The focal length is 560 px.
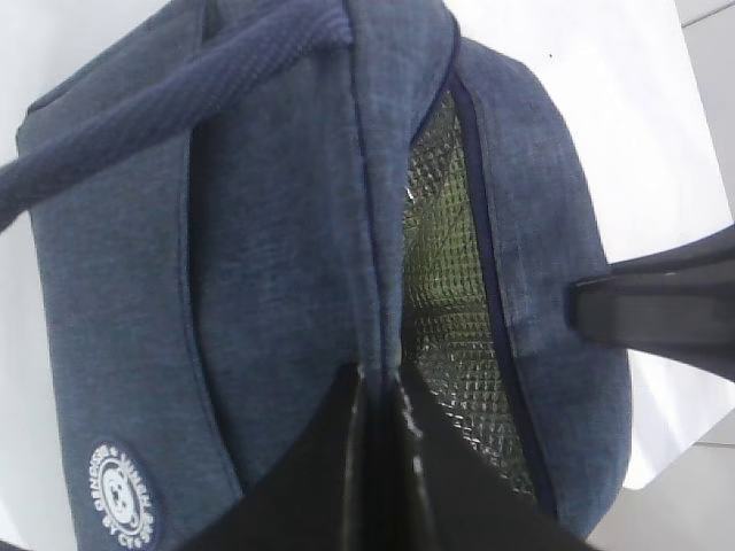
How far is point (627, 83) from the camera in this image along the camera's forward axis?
2.398 ft

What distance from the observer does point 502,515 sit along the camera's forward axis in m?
0.07

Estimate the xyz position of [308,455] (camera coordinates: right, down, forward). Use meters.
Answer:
(-0.009, 0.029, 0.082)

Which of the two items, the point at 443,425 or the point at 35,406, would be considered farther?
the point at 35,406

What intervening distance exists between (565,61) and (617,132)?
0.11 metres

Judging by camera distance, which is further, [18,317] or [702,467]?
[702,467]

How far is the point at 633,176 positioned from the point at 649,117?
0.370ft

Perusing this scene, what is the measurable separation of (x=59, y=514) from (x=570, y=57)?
2.124 ft

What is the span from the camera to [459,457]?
0.08 m

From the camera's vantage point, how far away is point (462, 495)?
7.2 cm

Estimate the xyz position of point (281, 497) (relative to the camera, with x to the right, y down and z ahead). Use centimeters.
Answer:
(-1.1, 3.0, 7.2)

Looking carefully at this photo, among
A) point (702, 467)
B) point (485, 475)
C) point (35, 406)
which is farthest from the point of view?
point (702, 467)

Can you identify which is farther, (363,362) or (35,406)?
(35,406)

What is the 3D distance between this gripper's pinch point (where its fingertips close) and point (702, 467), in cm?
115.7

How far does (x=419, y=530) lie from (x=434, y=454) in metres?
0.02

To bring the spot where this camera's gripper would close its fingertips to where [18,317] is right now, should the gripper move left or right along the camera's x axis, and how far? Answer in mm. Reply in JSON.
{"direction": "left", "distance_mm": 154}

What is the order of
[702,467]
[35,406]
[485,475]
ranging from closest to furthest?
[485,475] < [35,406] < [702,467]

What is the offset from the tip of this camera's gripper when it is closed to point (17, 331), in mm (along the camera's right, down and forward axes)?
(-153, -3, 126)

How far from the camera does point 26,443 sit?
23.8cm

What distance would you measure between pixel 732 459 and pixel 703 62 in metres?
0.68

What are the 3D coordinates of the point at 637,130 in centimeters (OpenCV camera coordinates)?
(34.3, -16.1, 72.3)

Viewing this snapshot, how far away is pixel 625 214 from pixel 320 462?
66.2 centimetres

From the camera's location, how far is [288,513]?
6.8 cm

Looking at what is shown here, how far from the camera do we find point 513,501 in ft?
0.23

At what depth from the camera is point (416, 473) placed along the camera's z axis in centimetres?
7.8

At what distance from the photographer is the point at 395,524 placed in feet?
0.31

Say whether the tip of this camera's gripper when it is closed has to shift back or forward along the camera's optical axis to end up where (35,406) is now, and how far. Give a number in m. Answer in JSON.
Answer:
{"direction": "forward", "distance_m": 0.124}
